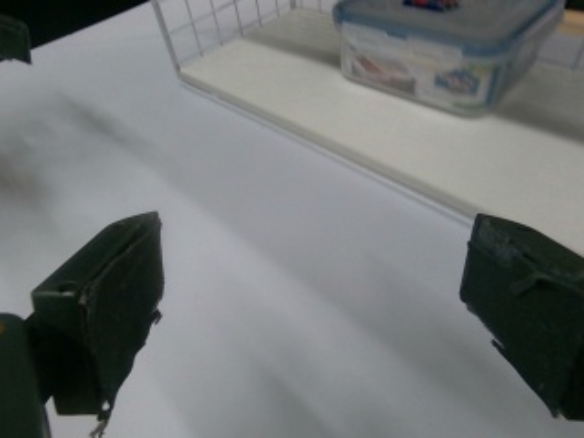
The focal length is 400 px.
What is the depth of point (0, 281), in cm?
22.9
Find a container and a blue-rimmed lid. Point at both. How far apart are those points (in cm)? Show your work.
Container: at (442, 52), depth ≈ 22.6 cm
Blue-rimmed lid: at (477, 22), depth ≈ 22.7 cm
Offset across the image ≈ 2.7 cm
Depth offset = 22.7 − 22.6 = 0.1 cm
Total distance = √(offset across the image² + depth offset²) = √(2.7² + 0.1²) = 2.7 cm
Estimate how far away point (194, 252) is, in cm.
22.5
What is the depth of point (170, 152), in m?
0.296
